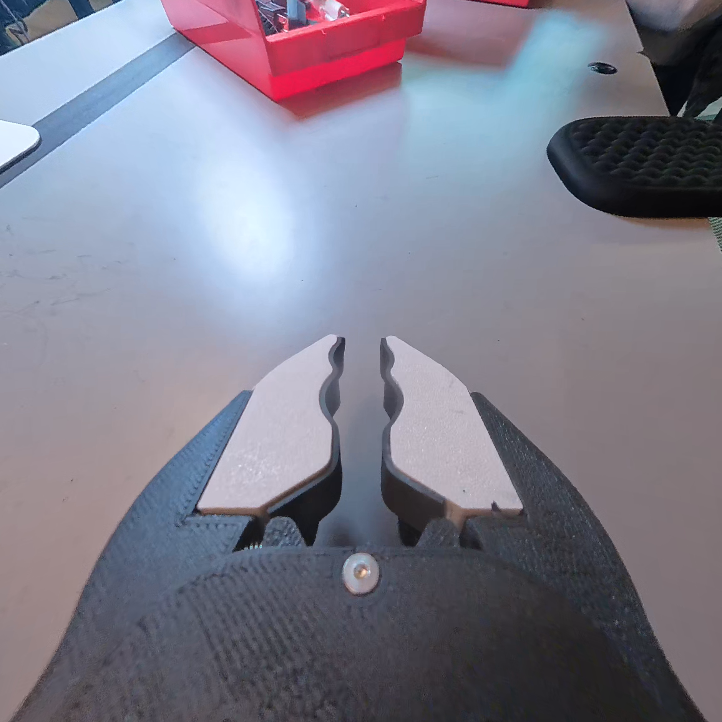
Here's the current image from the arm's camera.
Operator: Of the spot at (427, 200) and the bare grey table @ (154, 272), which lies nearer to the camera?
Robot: The bare grey table @ (154, 272) is nearer.
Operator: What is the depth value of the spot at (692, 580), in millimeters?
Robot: It's roughly 135 millimeters from the lens.
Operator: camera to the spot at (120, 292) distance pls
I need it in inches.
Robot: 8.1 inches from the camera.
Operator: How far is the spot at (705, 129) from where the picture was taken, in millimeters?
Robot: I'd estimate 288 millimeters.
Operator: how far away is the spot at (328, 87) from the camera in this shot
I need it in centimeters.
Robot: It's 35.3 centimeters away.
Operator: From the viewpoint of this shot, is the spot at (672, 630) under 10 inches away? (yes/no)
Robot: yes
